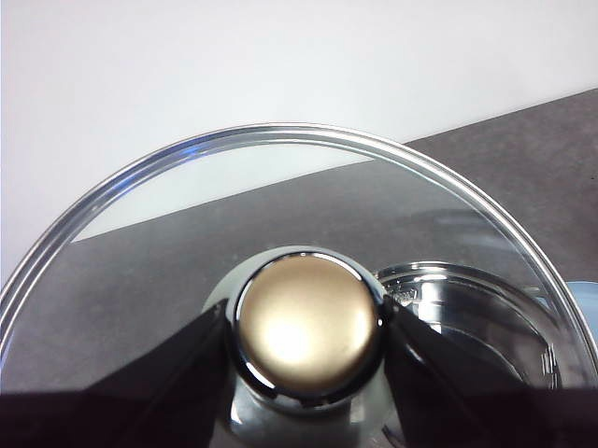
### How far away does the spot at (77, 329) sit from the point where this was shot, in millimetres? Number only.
659

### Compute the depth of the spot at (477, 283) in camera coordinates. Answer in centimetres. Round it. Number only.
39

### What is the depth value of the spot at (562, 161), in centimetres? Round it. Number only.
82

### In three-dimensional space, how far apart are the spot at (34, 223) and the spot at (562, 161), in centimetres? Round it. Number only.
101

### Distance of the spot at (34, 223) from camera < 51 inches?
Yes.

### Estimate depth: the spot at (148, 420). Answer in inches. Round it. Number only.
3

